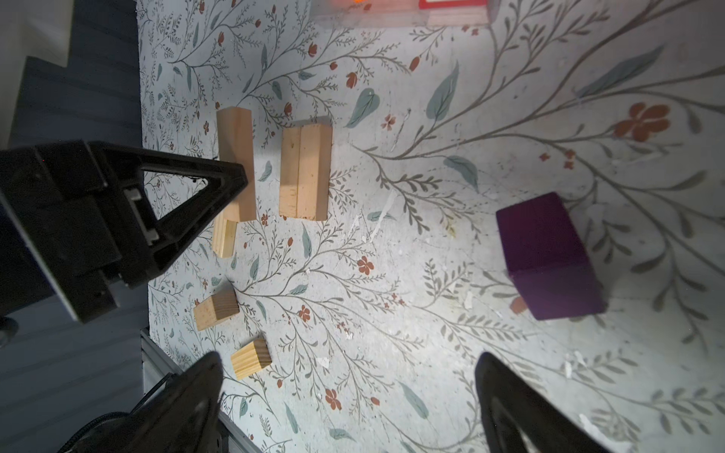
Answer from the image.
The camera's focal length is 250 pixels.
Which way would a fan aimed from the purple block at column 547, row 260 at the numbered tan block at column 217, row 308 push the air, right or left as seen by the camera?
left
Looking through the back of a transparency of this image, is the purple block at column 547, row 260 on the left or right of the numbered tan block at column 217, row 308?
left
